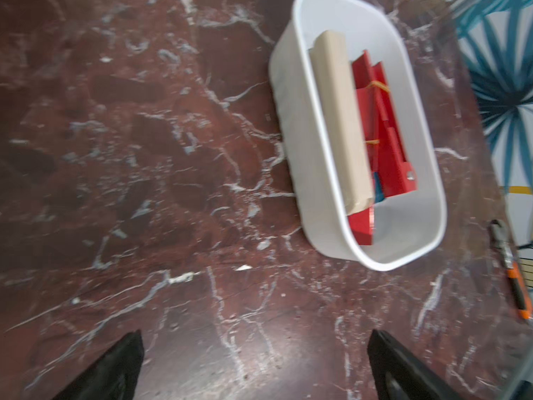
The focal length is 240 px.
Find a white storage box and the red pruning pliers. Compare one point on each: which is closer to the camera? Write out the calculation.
White storage box: at (409, 214), depth: about 28.0 cm
Red pruning pliers: at (499, 228), depth: about 46.0 cm
Depths: 28.0 < 46.0
Answer: white storage box
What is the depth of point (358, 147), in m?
0.200
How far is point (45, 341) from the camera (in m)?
0.141
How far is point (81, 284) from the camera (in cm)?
15.3
